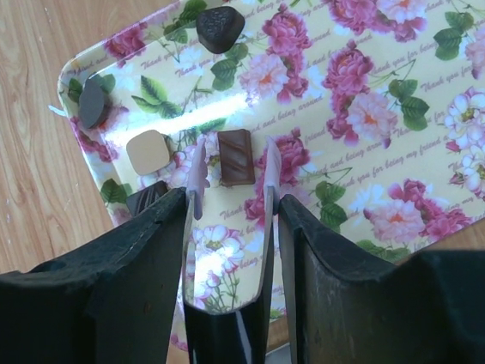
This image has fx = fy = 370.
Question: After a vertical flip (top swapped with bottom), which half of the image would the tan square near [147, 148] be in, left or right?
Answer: left

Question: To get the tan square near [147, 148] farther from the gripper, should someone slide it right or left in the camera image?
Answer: left

